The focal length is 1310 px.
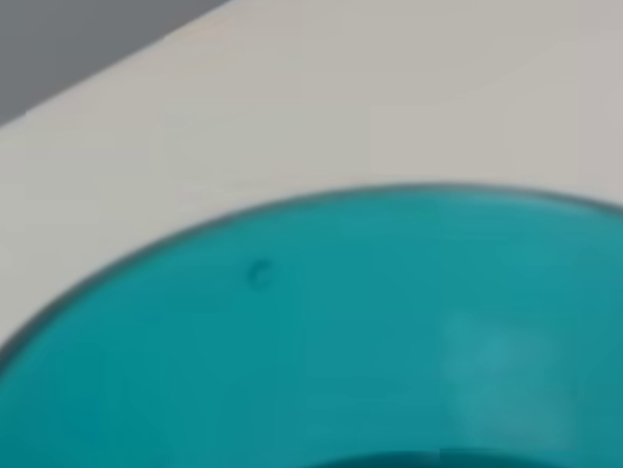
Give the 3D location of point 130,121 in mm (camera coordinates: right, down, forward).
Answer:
(-50, -31, 365)

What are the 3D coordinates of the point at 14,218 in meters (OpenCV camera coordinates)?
(-0.073, -0.004, 0.321)

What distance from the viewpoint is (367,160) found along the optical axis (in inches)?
13.34

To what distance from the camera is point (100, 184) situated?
33.4 centimetres

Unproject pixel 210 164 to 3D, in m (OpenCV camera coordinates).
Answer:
(-0.026, -0.018, 0.340)

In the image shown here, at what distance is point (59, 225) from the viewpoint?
0.317 m

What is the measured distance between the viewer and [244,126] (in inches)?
14.15

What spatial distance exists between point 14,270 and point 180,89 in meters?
0.101

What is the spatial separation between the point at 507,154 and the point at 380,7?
0.111 metres

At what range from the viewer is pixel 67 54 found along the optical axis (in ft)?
1.693

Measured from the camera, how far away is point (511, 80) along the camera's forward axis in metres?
0.378

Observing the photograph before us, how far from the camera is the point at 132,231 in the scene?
1.027 feet

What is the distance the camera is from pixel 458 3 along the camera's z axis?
1.413 ft

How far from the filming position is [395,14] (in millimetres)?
426

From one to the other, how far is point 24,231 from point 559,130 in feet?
0.463
